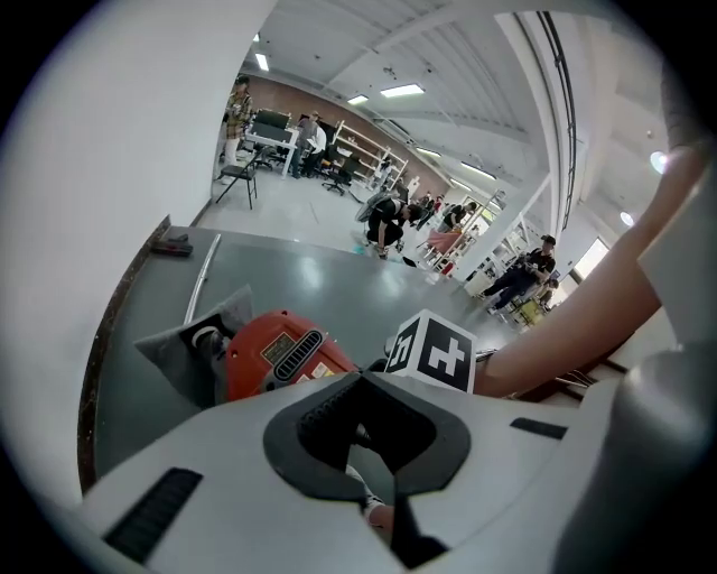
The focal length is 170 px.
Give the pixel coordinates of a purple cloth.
no purple cloth visible
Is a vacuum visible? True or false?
true
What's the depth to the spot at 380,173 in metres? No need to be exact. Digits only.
4.9
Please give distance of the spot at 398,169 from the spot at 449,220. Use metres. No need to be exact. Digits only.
3.4
